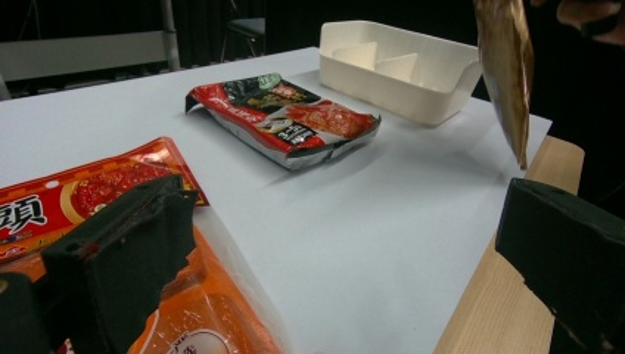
1. Please identify which of the point at <383, 309> and the point at <158, 58> is nearest the camera.
the point at <383, 309>
2. Report the depth value at the point at <313, 264>.
22.4 cm
3. Depth reading at the point at <159, 171>?
26.8 cm
4. I need to know which of the point at <106, 24> and the point at <476, 278> is farther from the camera.
the point at <106, 24>
5. Estimate the camera's range to the point at <49, 202>.
22.8 cm
